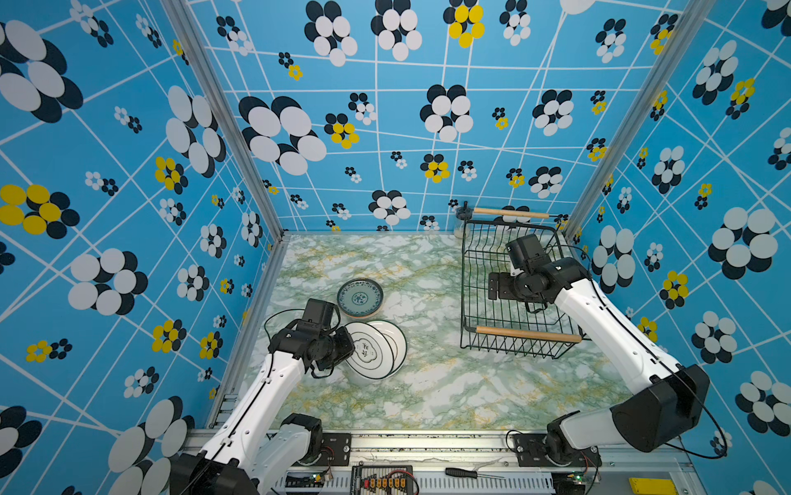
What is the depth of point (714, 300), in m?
0.671
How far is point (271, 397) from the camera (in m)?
0.475
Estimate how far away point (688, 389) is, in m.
0.404
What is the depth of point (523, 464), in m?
0.727
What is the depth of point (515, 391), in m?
0.841
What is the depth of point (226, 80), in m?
0.828
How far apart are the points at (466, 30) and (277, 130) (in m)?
0.601
